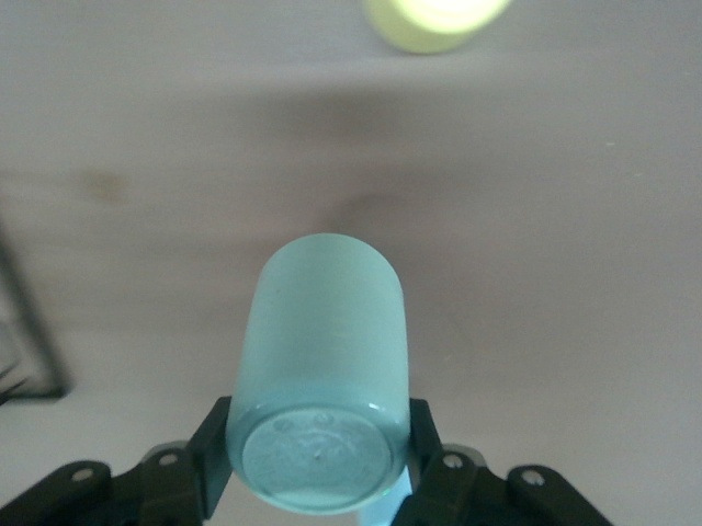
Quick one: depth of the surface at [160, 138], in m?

I'd say 0.287 meters.

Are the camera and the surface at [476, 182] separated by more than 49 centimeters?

No.

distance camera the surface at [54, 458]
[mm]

It's about 445 millimeters away.

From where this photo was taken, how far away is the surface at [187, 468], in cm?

11.0 centimeters, roughly.

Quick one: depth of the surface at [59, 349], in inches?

Roughly 14.8 inches.

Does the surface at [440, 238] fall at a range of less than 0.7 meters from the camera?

Yes.

